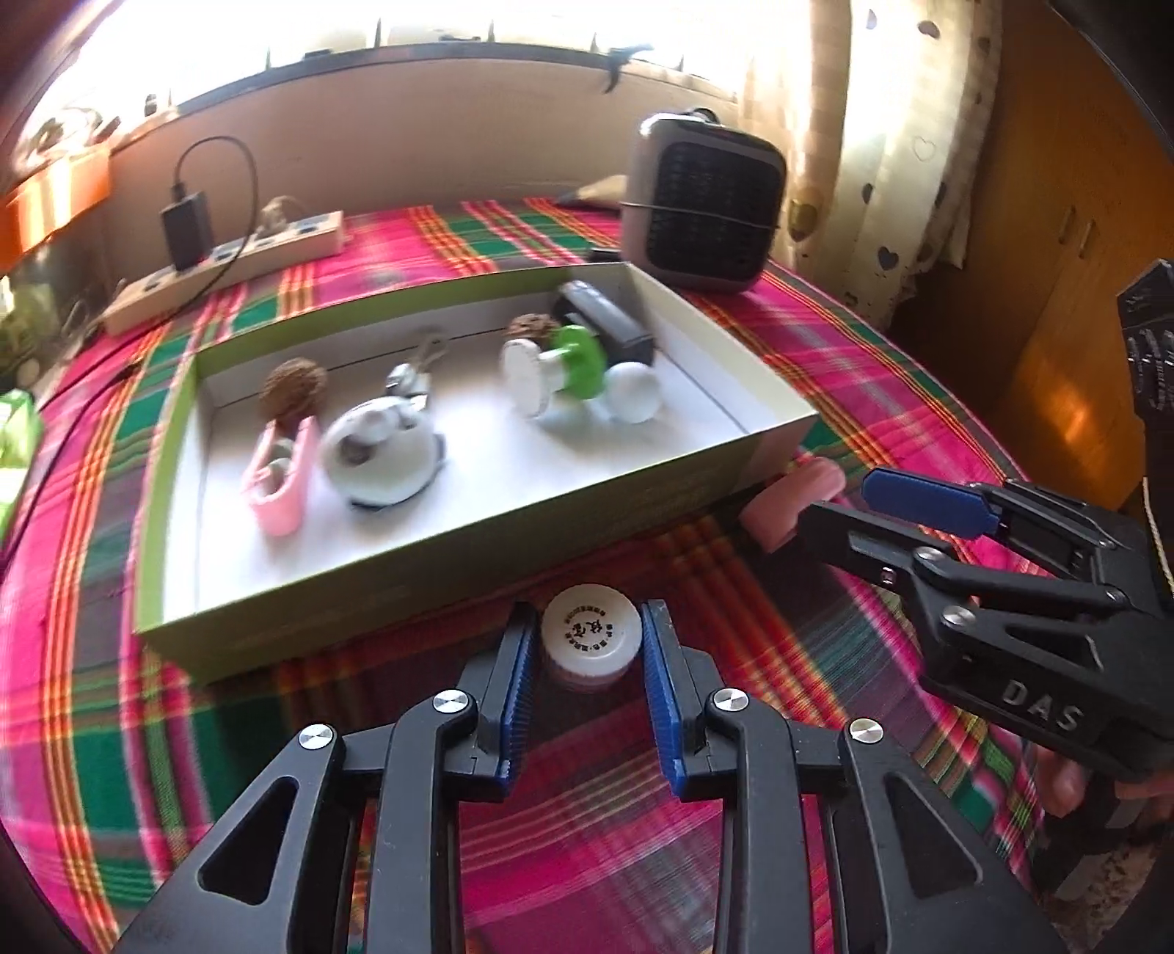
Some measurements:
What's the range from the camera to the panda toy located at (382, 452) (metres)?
0.142 m.
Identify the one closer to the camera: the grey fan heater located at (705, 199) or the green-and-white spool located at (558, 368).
The green-and-white spool.
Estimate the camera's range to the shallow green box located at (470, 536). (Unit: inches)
4.3 in.
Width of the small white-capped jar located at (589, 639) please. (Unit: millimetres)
27 mm.
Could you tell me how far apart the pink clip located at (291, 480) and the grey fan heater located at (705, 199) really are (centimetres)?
29.5 cm.
